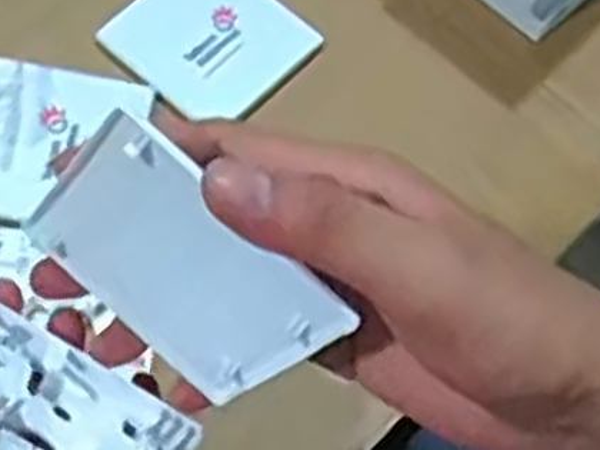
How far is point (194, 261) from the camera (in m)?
0.33
